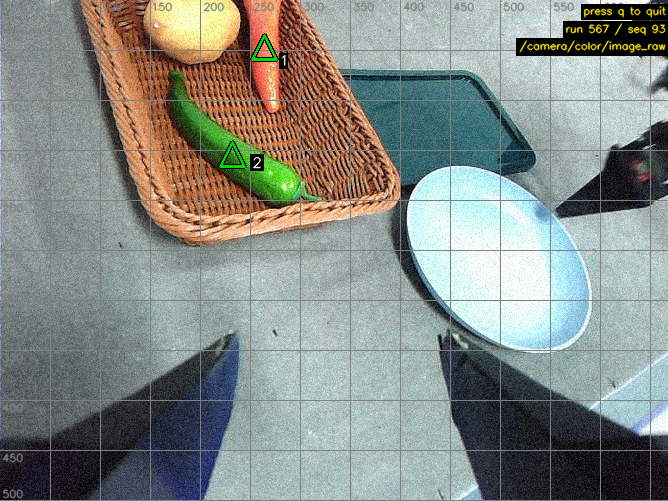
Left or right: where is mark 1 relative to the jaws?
left
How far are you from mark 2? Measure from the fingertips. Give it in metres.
0.264 m
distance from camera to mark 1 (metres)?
0.427 m
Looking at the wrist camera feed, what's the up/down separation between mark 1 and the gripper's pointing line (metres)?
up 0.094 m
